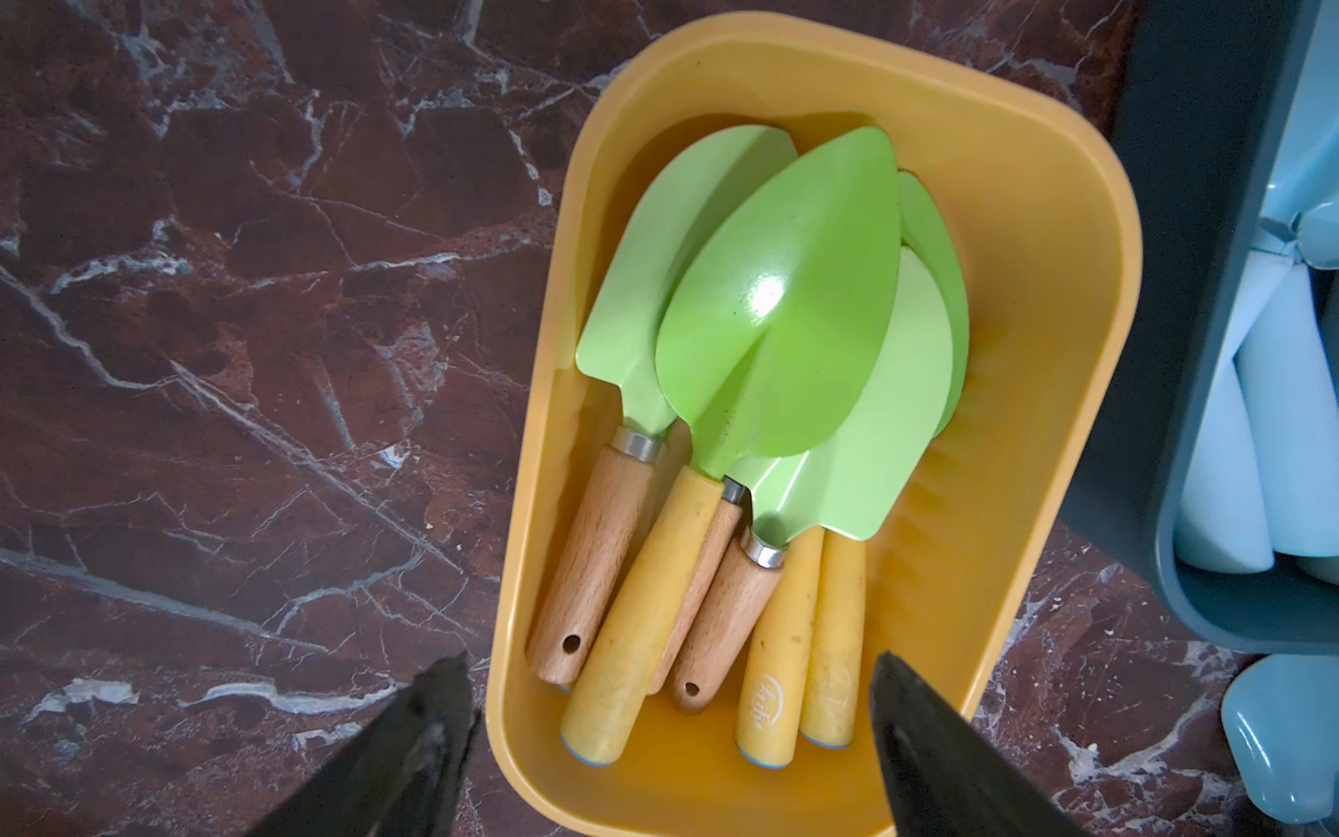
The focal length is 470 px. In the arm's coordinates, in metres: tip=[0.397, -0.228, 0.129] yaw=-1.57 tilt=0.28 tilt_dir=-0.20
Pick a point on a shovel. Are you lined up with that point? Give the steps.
Shovel: pixel (727, 164)
Going straight down, the gripper lands at: (655, 519)
Error right in the image ~ 0.023 m
Error up in the image ~ 0.111 m
Image right, in the arm's axes = (cos(yaw), sin(yaw)) = (cos(-1.57), sin(-1.57)) = (0.001, -1.000)
Image up, in the arm's axes = (-sin(yaw), cos(yaw)) = (1.000, 0.001)
Move = error right * image right + error up * image up = 0.023 * (0.001, -1.000) + 0.111 * (1.000, 0.001) = (0.111, -0.023) m
Target = tip + move = (0.397, -0.228) + (0.111, -0.023) = (0.508, -0.251) m
Length of the move = sqrt(0.111**2 + (-0.023)**2) = 0.113 m
Lined up (within 0.02 m)? 0.113 >= 0.02, so no
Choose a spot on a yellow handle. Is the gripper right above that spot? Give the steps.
Yellow handle: pixel (778, 652)
Going straight down, the gripper lands at: (655, 519)
Error right in the image ~ 0.048 m
Error up in the image ~ -0.054 m
Image right, in the arm's axes = (cos(yaw), sin(yaw)) = (cos(-1.57), sin(-1.57)) = (0.001, -1.000)
Image up, in the arm's axes = (-sin(yaw), cos(yaw)) = (1.000, 0.001)
Move = error right * image right + error up * image up = 0.048 * (0.001, -1.000) + (-0.054) * (1.000, 0.001) = (-0.054, -0.048) m
Target = tip + move = (0.397, -0.228) + (-0.054, -0.048) = (0.343, -0.276) m
Length of the move = sqrt((-0.054)**2 + (-0.048)**2) = 0.072 m
Lined up (within 0.02 m)? 0.072 >= 0.02, so no
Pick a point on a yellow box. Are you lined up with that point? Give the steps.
Yellow box: pixel (1020, 172)
Going straight down, the gripper lands at: (655, 519)
Error right in the image ~ 0.108 m
Error up in the image ~ 0.106 m
Image right, in the arm's axes = (cos(yaw), sin(yaw)) = (cos(-1.57), sin(-1.57)) = (0.001, -1.000)
Image up, in the arm's axes = (-sin(yaw), cos(yaw)) = (1.000, 0.001)
Move = error right * image right + error up * image up = 0.108 * (0.001, -1.000) + 0.106 * (1.000, 0.001) = (0.106, -0.108) m
Target = tip + move = (0.397, -0.228) + (0.106, -0.108) = (0.503, -0.336) m
Length of the move = sqrt(0.106**2 + (-0.108)**2) = 0.151 m
Lined up (within 0.02 m)? 0.151 >= 0.02, so no
